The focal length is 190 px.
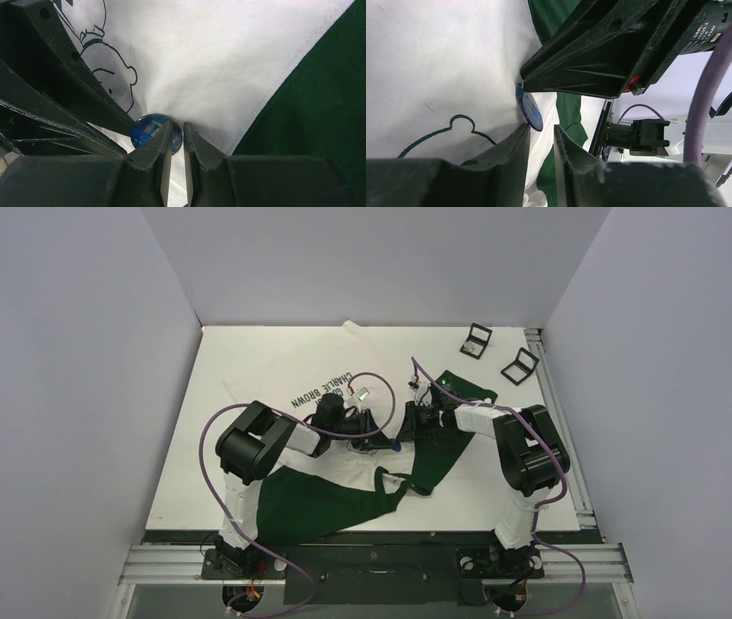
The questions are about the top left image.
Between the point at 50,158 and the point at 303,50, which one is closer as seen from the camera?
the point at 50,158

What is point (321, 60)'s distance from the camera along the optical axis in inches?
3.46

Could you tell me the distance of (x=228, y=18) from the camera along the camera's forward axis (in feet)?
0.355

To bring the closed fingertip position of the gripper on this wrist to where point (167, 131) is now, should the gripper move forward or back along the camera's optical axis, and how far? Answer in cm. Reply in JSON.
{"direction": "back", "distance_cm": 3.1}

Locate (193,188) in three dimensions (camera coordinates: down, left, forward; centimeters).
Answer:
(3.0, -0.4, 6.6)

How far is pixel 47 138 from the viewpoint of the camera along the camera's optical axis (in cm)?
14.1

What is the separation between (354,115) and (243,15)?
0.073 m

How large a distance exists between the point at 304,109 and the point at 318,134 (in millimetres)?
14

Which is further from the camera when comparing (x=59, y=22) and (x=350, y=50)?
(x=59, y=22)

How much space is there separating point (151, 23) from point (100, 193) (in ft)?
0.445

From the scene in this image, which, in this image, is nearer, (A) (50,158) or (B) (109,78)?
(A) (50,158)

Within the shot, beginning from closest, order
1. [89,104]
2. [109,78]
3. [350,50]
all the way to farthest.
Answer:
[350,50] → [89,104] → [109,78]

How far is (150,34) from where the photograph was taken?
145 mm

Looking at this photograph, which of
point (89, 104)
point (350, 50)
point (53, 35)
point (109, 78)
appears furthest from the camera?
point (109, 78)

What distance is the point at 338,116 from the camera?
0.090m

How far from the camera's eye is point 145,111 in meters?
0.172

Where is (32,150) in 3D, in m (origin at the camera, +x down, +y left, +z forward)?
(0.036, 0.114, 0.142)

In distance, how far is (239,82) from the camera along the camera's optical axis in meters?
0.115

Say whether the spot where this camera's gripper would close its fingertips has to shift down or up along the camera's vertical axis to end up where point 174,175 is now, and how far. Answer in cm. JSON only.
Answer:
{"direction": "down", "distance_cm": 4.9}

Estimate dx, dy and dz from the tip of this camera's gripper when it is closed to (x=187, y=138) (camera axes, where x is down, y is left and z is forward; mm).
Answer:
(3, -6, -38)

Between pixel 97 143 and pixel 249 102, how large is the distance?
11.0 centimetres

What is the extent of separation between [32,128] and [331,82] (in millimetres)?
189

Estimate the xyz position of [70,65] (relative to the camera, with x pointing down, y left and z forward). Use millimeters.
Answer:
(-28, 82, 137)

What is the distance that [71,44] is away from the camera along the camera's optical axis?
141mm

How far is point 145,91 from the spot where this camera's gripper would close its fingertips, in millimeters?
44

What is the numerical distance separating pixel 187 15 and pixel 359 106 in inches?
4.12

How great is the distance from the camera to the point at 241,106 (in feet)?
0.387
